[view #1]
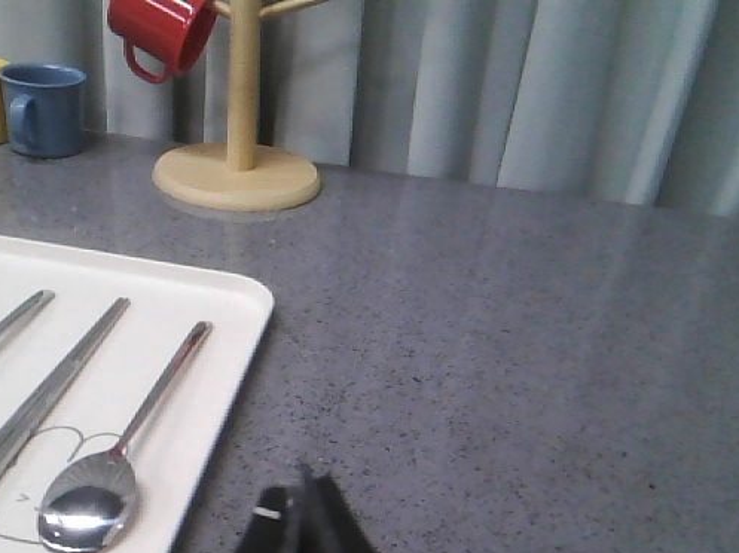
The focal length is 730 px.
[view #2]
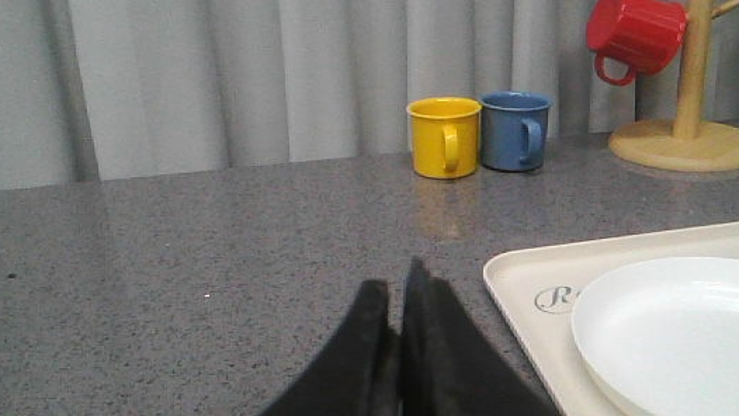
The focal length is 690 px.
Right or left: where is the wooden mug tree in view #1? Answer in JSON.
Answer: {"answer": "left"}
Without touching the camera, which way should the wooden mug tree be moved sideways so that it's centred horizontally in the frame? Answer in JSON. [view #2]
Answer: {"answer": "left"}
